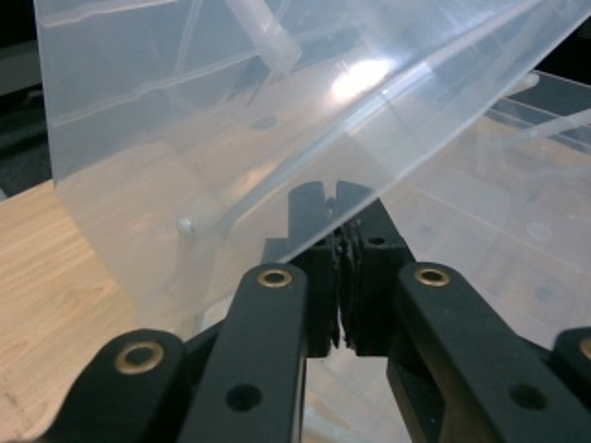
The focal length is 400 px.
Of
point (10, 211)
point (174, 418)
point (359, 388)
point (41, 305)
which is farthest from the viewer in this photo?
point (10, 211)

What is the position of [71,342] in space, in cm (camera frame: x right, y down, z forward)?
(-17.6, 9.5, 31.4)

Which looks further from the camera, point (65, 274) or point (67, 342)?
point (65, 274)

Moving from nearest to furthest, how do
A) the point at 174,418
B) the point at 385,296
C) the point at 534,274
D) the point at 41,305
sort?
the point at 174,418
the point at 385,296
the point at 41,305
the point at 534,274

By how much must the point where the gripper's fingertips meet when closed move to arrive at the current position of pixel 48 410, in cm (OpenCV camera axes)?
(-18.2, 12.4, 16.4)

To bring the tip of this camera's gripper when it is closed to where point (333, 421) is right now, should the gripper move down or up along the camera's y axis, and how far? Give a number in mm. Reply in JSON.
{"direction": "down", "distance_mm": 131}

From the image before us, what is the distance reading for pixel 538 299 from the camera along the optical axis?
34.8cm

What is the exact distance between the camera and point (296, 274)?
3.16 inches

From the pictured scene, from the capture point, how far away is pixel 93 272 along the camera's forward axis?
1.197 feet

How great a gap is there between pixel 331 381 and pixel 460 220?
21.8 centimetres

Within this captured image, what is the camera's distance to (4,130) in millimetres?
1698

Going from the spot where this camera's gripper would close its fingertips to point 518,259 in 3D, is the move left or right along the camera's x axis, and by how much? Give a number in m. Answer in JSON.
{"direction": "right", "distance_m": 0.202}

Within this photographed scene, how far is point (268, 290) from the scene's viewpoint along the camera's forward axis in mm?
75

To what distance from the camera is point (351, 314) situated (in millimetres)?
90

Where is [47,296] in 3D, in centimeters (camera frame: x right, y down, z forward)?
(-21.4, 6.4, 34.4)

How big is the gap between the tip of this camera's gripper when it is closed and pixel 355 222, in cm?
1.9

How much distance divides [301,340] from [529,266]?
1.248ft

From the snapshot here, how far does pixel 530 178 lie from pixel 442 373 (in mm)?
478

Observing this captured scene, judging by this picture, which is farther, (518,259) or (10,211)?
(10,211)

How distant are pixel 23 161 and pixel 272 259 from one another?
71.40 inches

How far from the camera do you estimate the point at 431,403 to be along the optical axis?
0.232ft

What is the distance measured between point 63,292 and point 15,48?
4.993 feet

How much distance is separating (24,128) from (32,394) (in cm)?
181.3

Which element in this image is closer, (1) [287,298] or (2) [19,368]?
(1) [287,298]

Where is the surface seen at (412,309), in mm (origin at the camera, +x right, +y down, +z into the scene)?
(21, 16, 71)

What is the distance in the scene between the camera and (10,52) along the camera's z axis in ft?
4.683

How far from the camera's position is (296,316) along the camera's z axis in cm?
6.8
